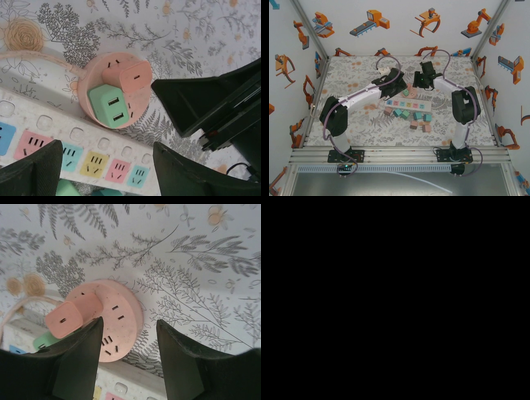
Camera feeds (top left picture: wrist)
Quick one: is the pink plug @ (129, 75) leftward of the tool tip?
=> No.
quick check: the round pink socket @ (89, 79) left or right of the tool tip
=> Left.
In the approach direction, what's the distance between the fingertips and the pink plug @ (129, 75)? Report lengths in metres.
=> 0.087 m.
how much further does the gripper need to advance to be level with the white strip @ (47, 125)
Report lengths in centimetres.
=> 5.4 cm.
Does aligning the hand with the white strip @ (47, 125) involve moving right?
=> No.
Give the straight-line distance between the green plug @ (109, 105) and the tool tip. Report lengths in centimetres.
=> 6.1 cm.
